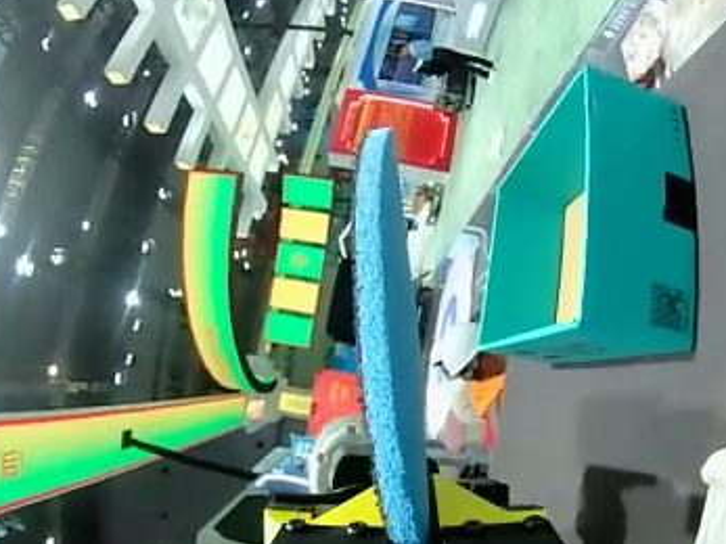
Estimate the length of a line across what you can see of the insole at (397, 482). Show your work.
True size ≈ 1.1 cm
Edge pixels: (377, 484), (430, 479)
Apparent size = √((430 − 377)² + (484 − 479)²) = 53 px
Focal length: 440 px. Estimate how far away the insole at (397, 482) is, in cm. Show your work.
Distance = focal length × true size / apparent size = 440 × 1.1 / 53 = 9.1 cm
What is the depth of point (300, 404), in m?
8.62
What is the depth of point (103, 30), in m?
4.11
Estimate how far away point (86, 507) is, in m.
5.49
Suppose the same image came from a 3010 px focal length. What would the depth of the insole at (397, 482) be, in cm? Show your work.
Distance = focal length × true size / apparent size = 3010 × 1.1 / 53 = 62.5 cm
